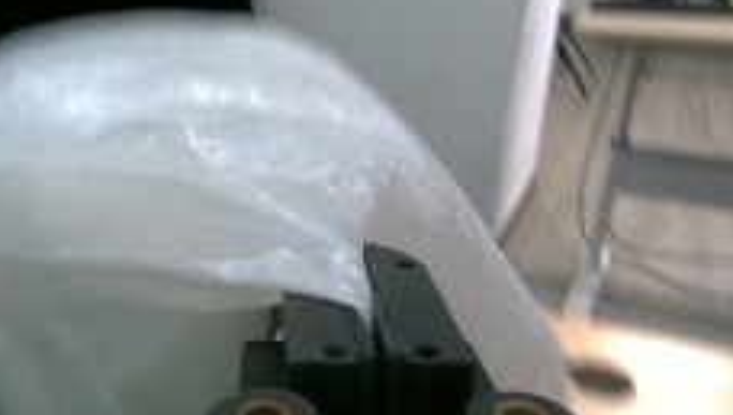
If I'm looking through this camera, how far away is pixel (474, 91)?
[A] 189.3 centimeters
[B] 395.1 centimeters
A
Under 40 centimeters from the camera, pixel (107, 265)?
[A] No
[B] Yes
B
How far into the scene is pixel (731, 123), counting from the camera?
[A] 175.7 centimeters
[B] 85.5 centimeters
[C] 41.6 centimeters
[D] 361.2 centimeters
D
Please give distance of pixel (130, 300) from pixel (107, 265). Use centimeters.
0.9 centimeters
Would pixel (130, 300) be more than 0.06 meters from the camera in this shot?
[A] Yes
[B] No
A
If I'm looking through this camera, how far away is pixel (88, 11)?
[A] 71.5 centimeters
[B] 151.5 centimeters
B
